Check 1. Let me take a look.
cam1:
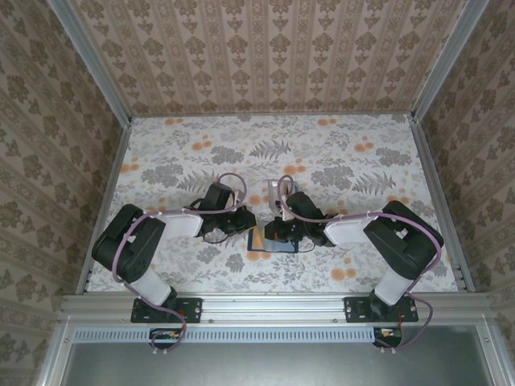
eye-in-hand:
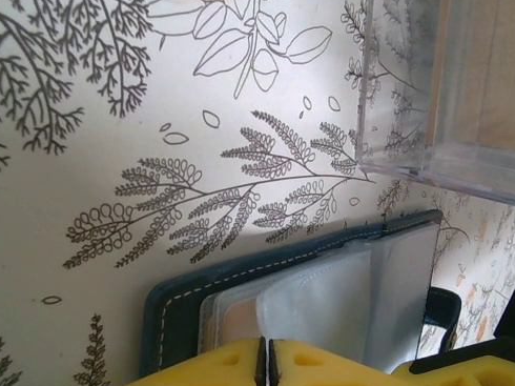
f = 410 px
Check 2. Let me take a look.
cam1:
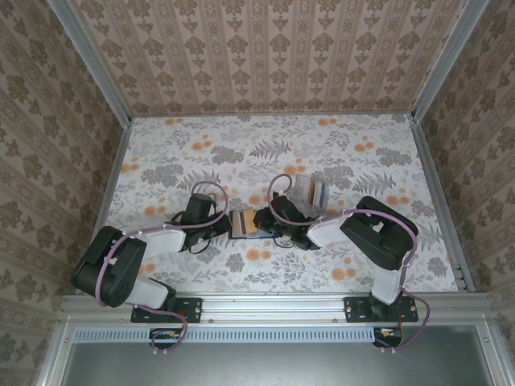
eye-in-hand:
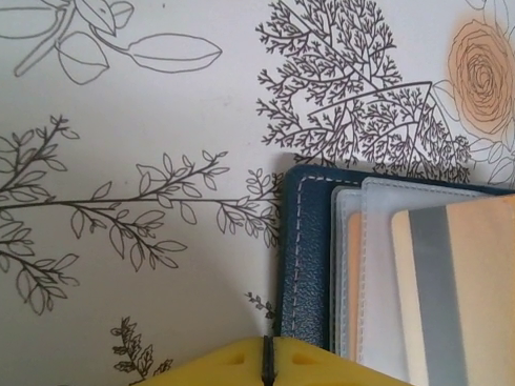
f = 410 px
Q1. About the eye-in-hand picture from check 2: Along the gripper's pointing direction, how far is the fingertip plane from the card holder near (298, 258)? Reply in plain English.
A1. It's 1.2 cm.

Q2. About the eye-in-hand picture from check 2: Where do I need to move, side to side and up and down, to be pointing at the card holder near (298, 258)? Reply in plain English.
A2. I'd say 0.7 cm to the right and 1.9 cm up.

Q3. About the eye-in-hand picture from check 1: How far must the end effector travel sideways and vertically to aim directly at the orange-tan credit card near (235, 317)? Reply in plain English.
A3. It needs 0.8 cm to the left and 0.5 cm up.

